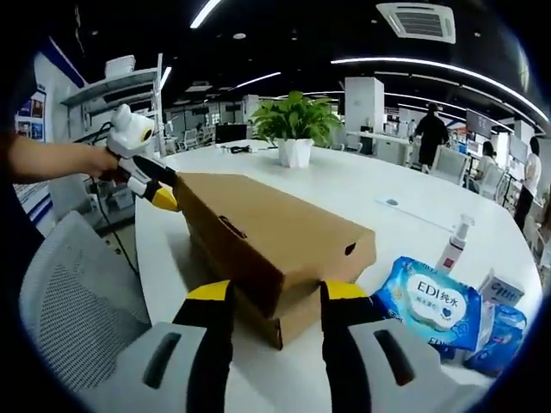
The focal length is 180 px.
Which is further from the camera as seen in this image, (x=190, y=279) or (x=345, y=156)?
(x=345, y=156)

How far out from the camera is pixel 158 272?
0.254 meters

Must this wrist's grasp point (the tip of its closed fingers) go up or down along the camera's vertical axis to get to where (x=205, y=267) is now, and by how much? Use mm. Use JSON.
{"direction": "down", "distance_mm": 52}

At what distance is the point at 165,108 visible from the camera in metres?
5.167

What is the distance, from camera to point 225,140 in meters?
2.853

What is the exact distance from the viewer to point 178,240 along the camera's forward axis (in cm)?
33.8

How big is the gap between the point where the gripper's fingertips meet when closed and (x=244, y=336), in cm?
12.1

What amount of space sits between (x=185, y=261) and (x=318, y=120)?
0.693m

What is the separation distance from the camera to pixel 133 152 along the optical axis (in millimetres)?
225

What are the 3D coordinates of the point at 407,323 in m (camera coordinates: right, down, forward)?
(0.151, 0.138, 0.132)

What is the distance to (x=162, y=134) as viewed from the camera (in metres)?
1.752

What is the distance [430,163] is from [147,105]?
6.116 meters

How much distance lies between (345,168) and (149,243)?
78.8cm

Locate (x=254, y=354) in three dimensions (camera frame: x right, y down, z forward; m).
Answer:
(-0.025, 0.168, 0.150)

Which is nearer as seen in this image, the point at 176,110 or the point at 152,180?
the point at 152,180

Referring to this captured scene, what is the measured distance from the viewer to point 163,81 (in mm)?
3339

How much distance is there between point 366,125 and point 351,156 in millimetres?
4702

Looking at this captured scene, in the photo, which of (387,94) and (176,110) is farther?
(176,110)

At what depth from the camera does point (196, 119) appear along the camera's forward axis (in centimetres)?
580.6

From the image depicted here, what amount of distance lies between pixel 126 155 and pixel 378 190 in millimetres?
676

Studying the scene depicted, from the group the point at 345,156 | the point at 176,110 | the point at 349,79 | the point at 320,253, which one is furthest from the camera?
the point at 176,110

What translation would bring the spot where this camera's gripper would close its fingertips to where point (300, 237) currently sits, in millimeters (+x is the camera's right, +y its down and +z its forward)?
(7, -29, 11)

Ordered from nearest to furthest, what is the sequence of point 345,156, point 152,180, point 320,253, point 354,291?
point 354,291 → point 320,253 → point 152,180 → point 345,156

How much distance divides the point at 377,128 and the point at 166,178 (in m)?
5.856

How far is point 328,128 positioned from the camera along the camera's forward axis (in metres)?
0.711

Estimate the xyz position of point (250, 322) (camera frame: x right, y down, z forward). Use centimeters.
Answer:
(-3.2, 14.7, 18.9)

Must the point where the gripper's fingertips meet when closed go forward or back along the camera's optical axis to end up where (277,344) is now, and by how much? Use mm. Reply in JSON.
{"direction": "forward", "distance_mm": 28}
